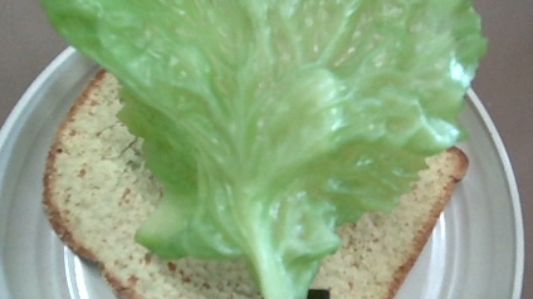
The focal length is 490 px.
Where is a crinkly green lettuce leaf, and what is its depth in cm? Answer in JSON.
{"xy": [272, 77], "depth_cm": 12.0}
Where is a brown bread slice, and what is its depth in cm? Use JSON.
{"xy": [103, 191], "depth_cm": 17.4}
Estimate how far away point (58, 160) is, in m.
0.175
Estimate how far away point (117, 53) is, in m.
0.116
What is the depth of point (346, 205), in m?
0.139
